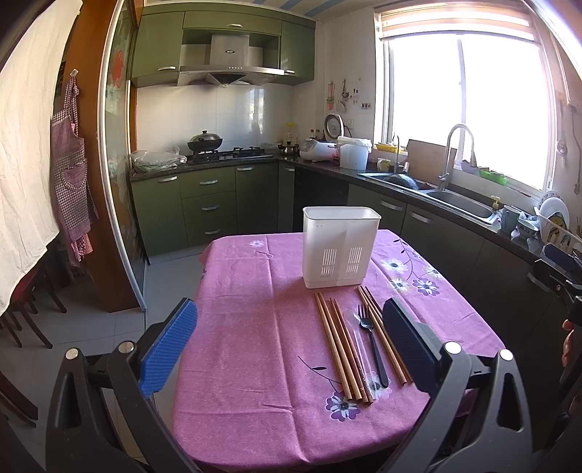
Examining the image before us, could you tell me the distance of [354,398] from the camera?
0.24 m

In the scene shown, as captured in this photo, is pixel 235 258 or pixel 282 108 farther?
pixel 282 108

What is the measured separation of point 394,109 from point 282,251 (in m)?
1.67

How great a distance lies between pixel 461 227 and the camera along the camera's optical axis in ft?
2.27

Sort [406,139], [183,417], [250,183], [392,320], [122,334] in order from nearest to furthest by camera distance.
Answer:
[392,320] → [183,417] → [122,334] → [406,139] → [250,183]

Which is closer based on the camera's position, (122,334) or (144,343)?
(144,343)

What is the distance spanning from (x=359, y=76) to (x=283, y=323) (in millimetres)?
2009

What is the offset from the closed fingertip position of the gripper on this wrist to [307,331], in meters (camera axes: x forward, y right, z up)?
(0.222, 0.031, -0.122)

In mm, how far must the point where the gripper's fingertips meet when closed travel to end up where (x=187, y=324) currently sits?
61

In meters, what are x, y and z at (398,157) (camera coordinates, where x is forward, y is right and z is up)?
(1.397, 0.791, 0.582)

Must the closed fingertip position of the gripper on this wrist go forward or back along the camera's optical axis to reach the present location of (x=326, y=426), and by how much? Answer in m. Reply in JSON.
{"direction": "forward", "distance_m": 0.071}

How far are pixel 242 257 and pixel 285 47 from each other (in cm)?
215.2

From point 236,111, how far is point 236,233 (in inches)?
50.33

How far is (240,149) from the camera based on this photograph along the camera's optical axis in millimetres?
2002

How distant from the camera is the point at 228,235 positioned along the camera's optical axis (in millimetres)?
2000

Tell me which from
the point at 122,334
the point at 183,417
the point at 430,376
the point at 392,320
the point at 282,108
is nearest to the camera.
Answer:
the point at 430,376

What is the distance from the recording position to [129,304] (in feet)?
3.82

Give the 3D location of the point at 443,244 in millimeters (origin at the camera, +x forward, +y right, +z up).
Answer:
(779, 653, -25)

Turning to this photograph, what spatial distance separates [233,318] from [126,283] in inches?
45.84

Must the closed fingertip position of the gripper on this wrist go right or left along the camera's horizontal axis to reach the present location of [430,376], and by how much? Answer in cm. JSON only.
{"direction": "right", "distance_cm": 5.3}

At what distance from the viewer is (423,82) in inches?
45.46

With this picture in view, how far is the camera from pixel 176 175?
1534 millimetres

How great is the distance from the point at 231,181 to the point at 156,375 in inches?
72.95

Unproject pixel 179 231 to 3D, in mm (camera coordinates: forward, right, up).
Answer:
(1744, -932, 58)

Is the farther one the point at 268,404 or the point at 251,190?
the point at 251,190

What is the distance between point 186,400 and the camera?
21.9 centimetres

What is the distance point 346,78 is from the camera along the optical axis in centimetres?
161.6
